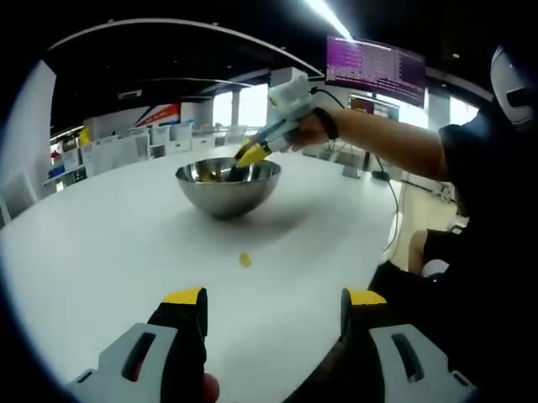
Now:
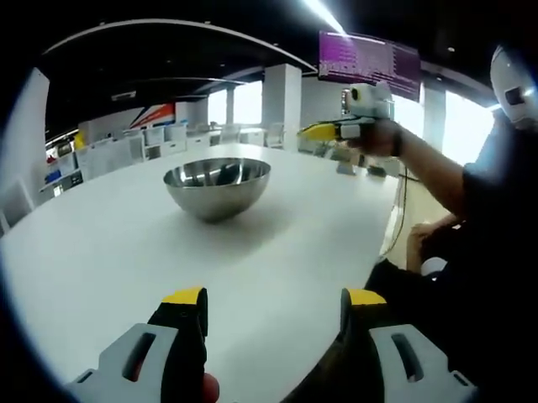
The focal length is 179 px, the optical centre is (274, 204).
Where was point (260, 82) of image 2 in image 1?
[266, 85]
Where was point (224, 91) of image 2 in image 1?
[230, 93]
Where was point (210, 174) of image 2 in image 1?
[221, 172]
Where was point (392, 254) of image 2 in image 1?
[394, 256]
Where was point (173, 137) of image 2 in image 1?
[178, 137]
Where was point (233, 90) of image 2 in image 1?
[238, 92]
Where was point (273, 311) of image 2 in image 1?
[284, 303]
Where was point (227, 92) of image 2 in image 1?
[232, 94]
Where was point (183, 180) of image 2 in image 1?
[194, 177]
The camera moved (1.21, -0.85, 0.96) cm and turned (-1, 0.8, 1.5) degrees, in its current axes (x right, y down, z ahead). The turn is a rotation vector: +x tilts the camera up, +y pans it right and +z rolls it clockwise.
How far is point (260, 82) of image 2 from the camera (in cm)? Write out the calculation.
In image 1: (266, 85)
Lens distortion: too large to triangulate
Depth by eye ≈ 463.4 cm
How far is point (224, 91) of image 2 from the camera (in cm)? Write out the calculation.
In image 1: (230, 93)
Lens distortion: too large to triangulate
Depth by eye ≈ 522.6 cm
